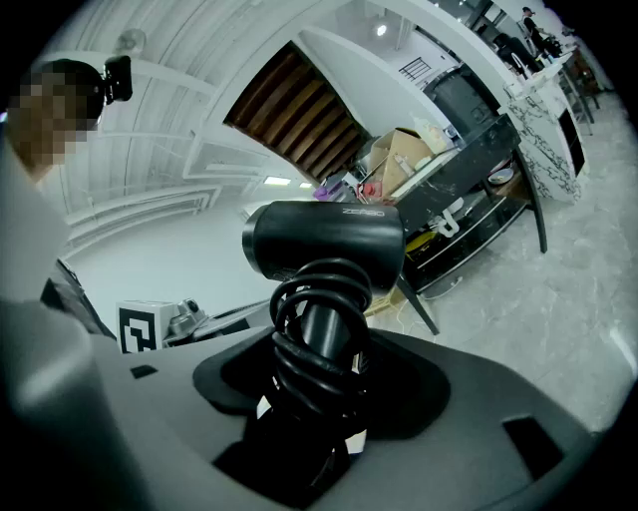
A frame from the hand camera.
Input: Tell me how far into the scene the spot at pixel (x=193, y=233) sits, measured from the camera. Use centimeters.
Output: around 180 centimeters
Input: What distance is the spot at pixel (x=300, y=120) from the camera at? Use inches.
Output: around 69 inches
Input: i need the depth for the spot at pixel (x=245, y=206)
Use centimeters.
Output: around 293 centimeters
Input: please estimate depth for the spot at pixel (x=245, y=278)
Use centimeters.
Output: around 206 centimeters
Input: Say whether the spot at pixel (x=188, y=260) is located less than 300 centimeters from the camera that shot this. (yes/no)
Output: yes
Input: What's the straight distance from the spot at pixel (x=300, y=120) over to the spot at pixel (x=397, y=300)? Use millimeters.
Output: around 2545 millimeters
